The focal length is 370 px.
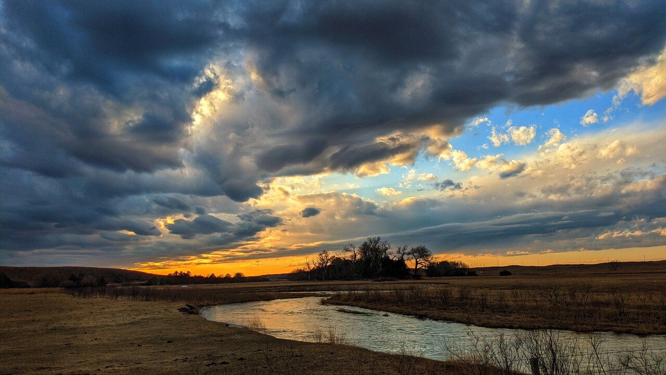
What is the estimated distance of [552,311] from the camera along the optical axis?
30828 mm

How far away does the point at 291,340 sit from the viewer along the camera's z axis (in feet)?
76.5

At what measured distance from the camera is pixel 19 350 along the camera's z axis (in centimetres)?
1909

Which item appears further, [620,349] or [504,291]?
[504,291]

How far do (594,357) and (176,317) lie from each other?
1293 inches

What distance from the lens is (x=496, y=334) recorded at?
24.2 meters

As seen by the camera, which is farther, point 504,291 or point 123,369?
point 504,291

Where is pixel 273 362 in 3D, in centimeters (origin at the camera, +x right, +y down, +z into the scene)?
(-246, 727, 1543)

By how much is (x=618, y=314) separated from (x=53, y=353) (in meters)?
36.8

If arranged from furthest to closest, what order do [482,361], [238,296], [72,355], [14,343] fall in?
[238,296] → [14,343] → [72,355] → [482,361]

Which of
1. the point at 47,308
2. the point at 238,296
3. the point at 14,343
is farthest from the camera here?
the point at 238,296

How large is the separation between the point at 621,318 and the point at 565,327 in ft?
17.4

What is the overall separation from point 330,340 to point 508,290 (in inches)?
1611

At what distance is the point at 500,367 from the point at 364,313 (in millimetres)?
28958

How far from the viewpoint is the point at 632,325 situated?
2492cm

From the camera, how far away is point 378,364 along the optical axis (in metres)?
15.0

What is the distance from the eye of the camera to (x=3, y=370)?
14461mm

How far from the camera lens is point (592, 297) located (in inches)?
1447

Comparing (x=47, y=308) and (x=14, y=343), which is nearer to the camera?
(x=14, y=343)

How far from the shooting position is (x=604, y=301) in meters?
33.7

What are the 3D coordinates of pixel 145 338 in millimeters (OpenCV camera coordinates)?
(-11944, 9591, 23594)

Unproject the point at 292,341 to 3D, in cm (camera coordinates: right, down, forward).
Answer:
(-240, 919, 2208)

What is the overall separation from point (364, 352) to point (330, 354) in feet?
6.20
